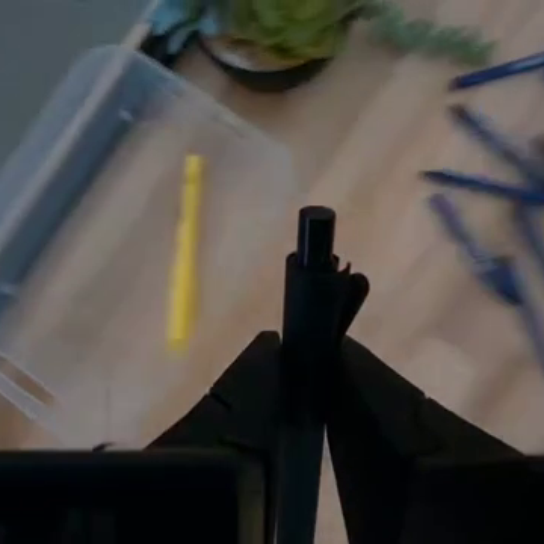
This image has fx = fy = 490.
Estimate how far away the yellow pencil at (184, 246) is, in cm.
33.8
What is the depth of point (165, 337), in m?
0.336
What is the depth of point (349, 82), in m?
0.334
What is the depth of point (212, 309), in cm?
33.5
